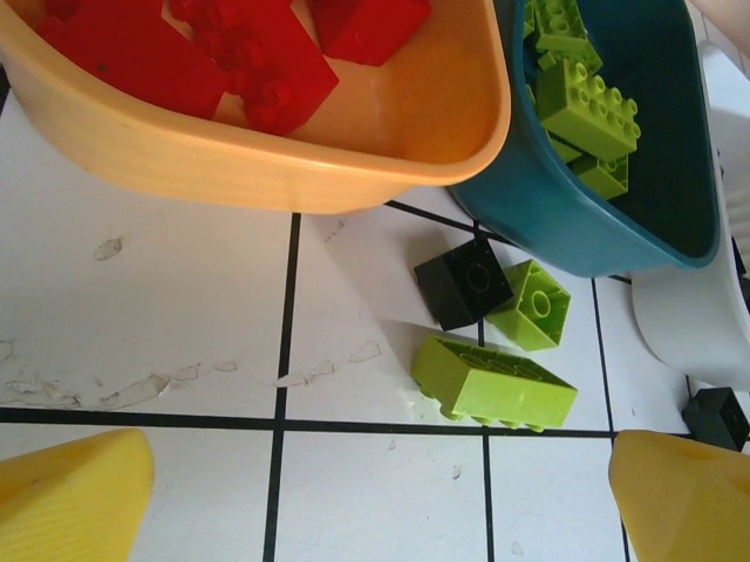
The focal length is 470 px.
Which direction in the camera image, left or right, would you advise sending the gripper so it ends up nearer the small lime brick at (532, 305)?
right
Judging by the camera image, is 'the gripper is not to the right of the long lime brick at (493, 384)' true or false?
true
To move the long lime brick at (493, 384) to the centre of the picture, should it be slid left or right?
left
